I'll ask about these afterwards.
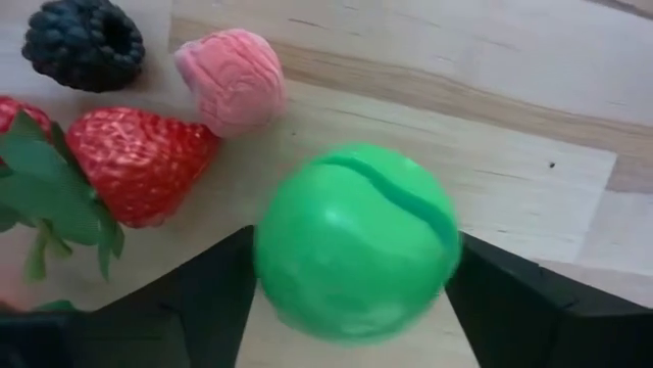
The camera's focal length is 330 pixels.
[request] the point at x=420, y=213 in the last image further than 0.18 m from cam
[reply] No
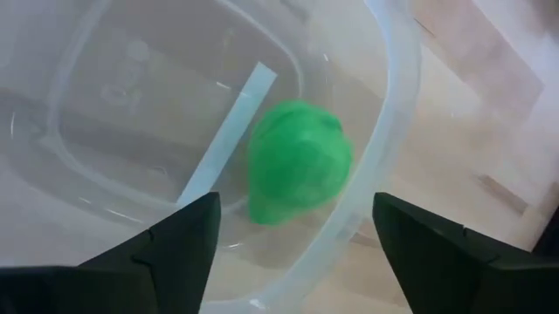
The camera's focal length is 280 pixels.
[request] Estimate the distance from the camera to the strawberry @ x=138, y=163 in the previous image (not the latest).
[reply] 0.079 m
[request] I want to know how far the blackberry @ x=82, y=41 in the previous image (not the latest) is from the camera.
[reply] 0.079 m
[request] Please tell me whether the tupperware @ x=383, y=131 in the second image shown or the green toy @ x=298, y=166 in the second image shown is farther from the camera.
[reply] The tupperware
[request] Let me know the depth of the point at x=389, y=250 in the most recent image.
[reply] 0.097 m
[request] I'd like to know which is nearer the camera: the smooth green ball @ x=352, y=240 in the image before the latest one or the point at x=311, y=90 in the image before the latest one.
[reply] The smooth green ball @ x=352, y=240 in the image before the latest one
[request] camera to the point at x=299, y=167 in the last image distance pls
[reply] 0.142 m
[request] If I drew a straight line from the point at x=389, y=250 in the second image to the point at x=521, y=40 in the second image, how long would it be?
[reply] 0.246 m
